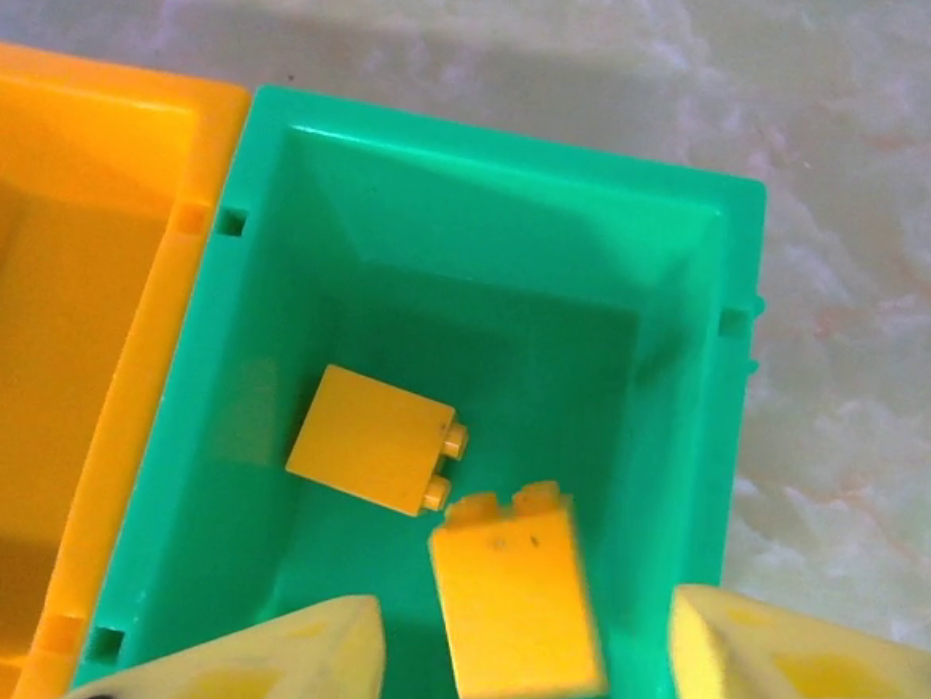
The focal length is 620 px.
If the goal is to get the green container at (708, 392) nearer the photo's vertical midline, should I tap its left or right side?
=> Right.
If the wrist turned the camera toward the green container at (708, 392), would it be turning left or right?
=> Right.
